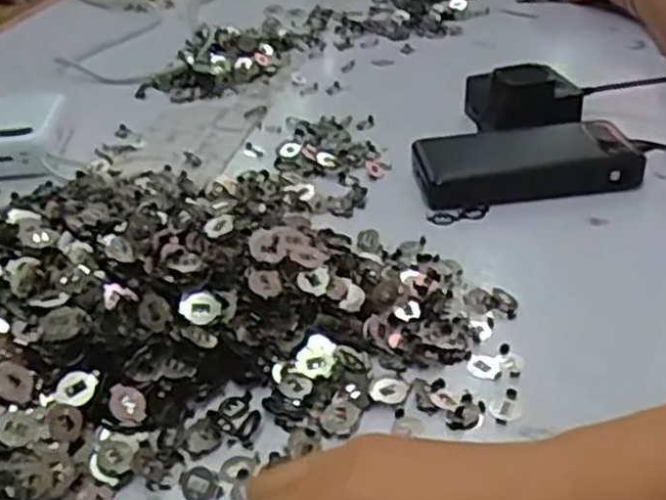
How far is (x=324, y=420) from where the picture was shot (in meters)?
0.388

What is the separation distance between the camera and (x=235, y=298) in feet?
1.364

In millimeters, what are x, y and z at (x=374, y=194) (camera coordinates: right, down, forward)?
(30, -41, 571)

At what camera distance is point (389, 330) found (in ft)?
1.427

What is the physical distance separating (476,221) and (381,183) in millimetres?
86

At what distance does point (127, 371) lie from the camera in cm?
39.2

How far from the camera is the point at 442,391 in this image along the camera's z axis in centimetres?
40.1

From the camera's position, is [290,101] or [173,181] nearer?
[173,181]

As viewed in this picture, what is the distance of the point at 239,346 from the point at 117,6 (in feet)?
2.508

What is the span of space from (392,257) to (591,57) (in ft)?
1.551

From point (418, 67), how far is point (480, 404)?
47.3 cm

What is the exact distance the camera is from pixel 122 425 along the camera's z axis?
37.5 cm

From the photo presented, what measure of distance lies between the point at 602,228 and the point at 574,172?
53mm

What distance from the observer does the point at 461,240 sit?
0.514 m

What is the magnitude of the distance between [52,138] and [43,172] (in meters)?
0.038

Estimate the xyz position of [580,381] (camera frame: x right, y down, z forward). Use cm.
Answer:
(12.6, 6.7, 39.7)

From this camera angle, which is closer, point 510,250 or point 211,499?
point 211,499

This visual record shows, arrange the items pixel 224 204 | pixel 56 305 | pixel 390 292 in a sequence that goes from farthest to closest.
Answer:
pixel 224 204
pixel 390 292
pixel 56 305

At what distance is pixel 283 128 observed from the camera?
26.81 inches

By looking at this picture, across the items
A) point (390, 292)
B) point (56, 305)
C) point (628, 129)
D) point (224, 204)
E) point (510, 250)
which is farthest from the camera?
point (628, 129)

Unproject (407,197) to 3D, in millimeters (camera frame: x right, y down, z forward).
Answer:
(54, -39, 571)

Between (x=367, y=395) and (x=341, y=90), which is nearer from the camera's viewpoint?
(x=367, y=395)

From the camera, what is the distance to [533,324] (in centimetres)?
44.2
